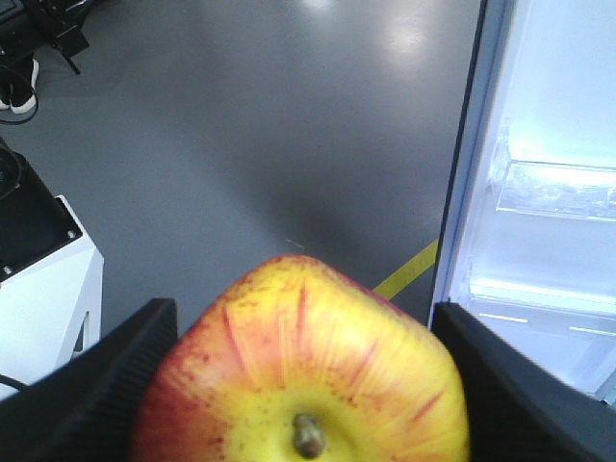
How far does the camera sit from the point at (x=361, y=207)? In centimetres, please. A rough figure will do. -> 156 centimeters
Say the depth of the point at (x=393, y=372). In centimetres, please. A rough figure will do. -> 9 centimeters
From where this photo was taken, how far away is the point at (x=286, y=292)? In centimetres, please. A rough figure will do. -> 9 centimeters
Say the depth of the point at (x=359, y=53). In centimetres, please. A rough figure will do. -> 225 centimeters
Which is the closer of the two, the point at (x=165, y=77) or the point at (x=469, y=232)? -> the point at (x=469, y=232)
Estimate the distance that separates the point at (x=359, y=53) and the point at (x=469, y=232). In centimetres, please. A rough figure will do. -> 174 centimeters
